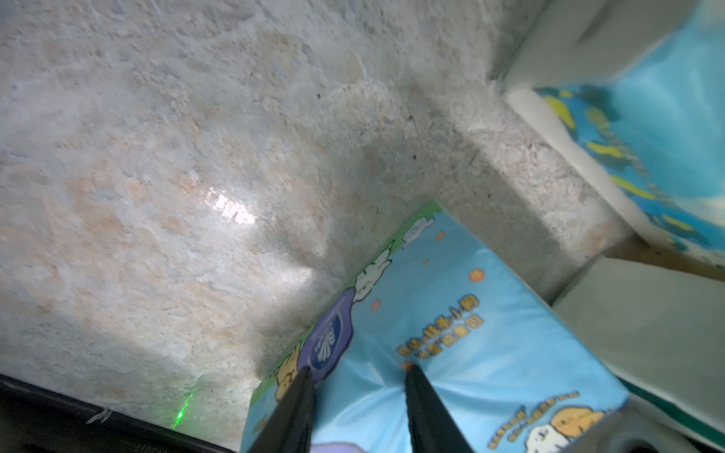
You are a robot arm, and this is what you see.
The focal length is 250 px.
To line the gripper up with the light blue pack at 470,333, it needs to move 3.7 centimeters right.
